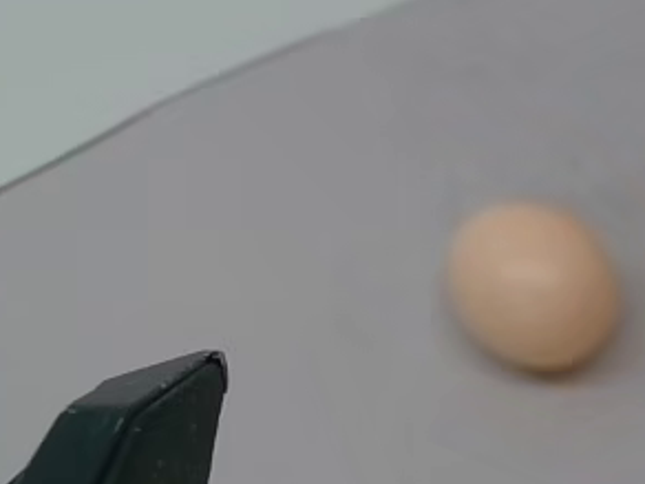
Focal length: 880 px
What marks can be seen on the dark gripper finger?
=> It has small pale specks and scuffs on it.
So how far is point (160,206) from point (520,312)? Measure in cm. Round it. Just the number.
=> 15
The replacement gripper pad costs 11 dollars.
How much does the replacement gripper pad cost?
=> 11 dollars
Check whether the distance from the camera to point (376,69) is below 20 cm. True or false?
=> false
Need to know the nearer one: point (286,87) or the egg seen at (535,286).
=> egg seen at (535,286)
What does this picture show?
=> A blurry, light brown egg-shaped object rests on a grey surface, with a dark gripper finger at the lower left and a pale area in the upper left corner.
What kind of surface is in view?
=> It is a plain grey surface that looks mostly flat.
